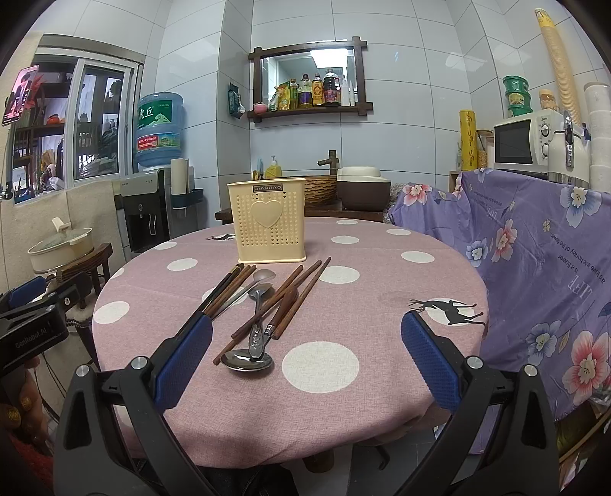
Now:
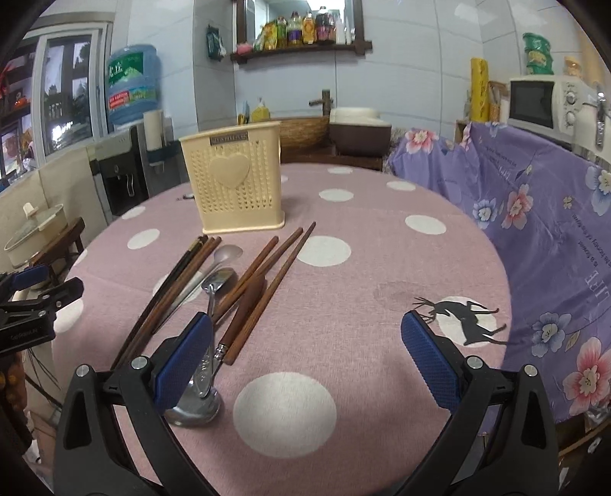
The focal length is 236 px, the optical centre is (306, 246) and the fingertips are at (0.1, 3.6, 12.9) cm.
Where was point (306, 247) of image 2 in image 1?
[325, 272]
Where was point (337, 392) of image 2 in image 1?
[357, 351]
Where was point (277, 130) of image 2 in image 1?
[303, 184]
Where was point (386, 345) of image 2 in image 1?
[389, 326]
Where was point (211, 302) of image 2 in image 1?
[258, 302]
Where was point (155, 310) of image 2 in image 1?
[208, 308]
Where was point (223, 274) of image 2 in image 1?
[263, 287]
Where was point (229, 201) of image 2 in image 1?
[263, 237]
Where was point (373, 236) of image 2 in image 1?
[376, 265]
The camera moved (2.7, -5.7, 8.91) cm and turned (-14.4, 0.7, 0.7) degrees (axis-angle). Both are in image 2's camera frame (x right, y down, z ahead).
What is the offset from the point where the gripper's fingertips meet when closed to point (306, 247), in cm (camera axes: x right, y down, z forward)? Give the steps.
Same point in image 1: (325, 272)
Lens distortion: small
Without the rotation = (325, 272) rotated by (14.4, -0.7, -0.7) degrees = (322, 212)
Disparity in y = 212 - 247 = -35 px
Pixels from centre = 212 - 246 = -34 px
Depth = (focal length * move down - pixels from centre * move ahead) / disparity = (236 * (-5.7) - (-34) * 8.91) / (-35) = (-1345.2 - (-302.94)) / (-35) = -1042.26 / (-35) = 29.8 cm
Right of the camera = (x - centre x) * depth / focal length = (306 - 306) * 29.8 / 236 = 0.0 cm
Down from the camera = (y - centre y) * depth / focal length = (247 - 246) * 29.8 / 236 = 0.1 cm
Offset = (right, down, depth) - fingertips = (0.0, 0.1, 29.8) - (0.1, 3.6, 12.9) = (-0.1, -3.5, 16.9) cm
Between the fingers? no
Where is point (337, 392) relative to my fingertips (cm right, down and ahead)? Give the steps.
Same point in image 1: (357, 351)
Lens distortion: too large to triangulate
Depth by eye: about 14.3 cm
Right of the camera: about 2.3 cm
Down from the camera: about 10.4 cm
Offset = (right, down, depth) - fingertips = (2.3, 10.4, 14.3) - (0.1, 3.6, 12.9) = (2.2, 6.8, 1.4) cm
Between the fingers? no
